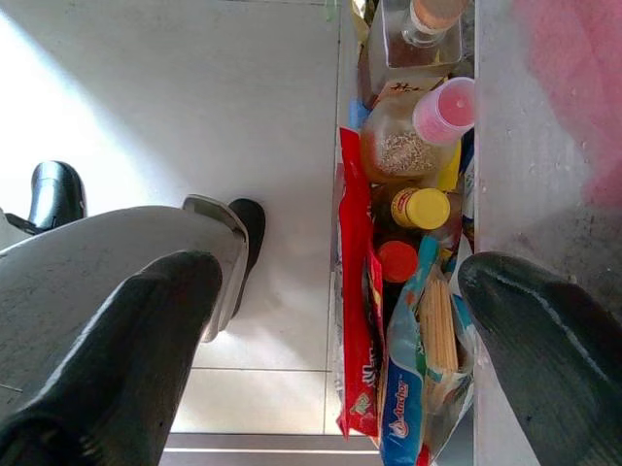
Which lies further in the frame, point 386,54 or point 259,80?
point 259,80

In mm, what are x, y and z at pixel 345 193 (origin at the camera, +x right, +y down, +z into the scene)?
(31, -33, 363)

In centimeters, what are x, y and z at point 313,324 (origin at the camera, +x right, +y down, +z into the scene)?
(0.3, 16.1, 65.5)

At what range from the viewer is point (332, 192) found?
62.5 cm

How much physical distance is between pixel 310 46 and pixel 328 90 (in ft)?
0.237

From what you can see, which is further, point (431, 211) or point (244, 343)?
point (244, 343)

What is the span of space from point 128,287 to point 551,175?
0.109m

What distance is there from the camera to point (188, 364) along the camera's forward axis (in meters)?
0.086

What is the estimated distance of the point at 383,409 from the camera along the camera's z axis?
35.2cm

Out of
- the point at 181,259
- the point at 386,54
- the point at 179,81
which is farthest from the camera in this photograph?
the point at 179,81

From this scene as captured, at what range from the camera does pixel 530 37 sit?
105 mm

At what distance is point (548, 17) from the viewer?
0.326 feet

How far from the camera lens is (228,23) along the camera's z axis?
58.7 cm

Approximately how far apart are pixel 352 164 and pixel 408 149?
0.232 feet

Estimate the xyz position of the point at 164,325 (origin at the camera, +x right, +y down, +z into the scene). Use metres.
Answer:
(-0.027, 0.018, 0.071)

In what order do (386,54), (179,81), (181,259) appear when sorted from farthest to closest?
(179,81) > (386,54) > (181,259)

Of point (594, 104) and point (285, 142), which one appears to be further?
point (285, 142)

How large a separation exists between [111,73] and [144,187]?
0.590ft

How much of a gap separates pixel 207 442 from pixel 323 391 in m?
0.223

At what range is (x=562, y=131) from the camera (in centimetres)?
10.4

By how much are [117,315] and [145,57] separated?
0.632 meters

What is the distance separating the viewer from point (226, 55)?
59.3 cm

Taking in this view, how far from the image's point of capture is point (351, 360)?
0.340 metres
